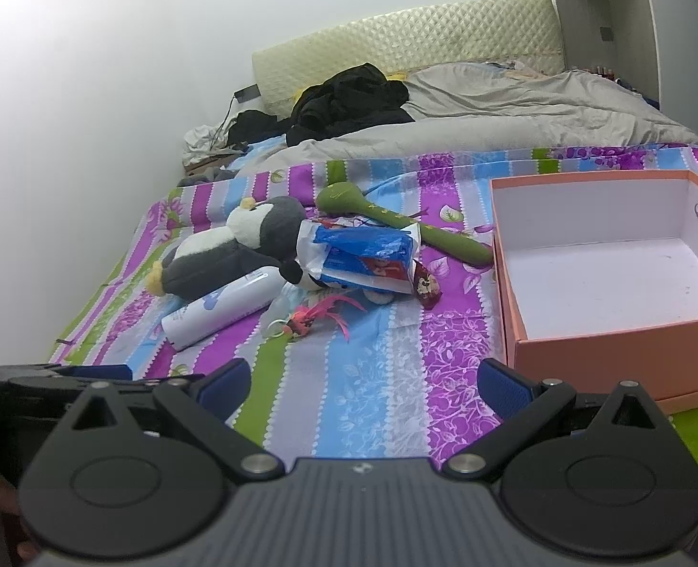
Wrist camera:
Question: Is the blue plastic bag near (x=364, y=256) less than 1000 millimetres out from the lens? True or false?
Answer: True.

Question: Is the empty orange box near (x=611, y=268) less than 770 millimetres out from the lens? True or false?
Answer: True.

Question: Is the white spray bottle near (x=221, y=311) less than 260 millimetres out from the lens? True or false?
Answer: False.

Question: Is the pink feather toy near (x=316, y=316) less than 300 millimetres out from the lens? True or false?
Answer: False.

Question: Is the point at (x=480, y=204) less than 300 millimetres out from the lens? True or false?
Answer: False.

